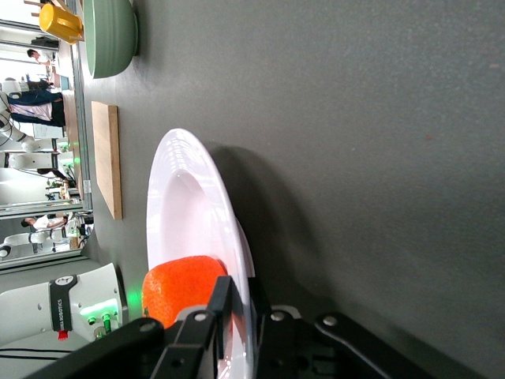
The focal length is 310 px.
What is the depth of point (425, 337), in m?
0.111
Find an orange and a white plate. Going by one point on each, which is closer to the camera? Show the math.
Orange: at (178, 288), depth ≈ 19.5 cm
White plate: at (181, 228), depth ≈ 27.7 cm
Compare the depths: 19.5 < 27.7
Closer to the camera: orange
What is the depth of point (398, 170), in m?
0.114
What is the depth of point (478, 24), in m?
0.089
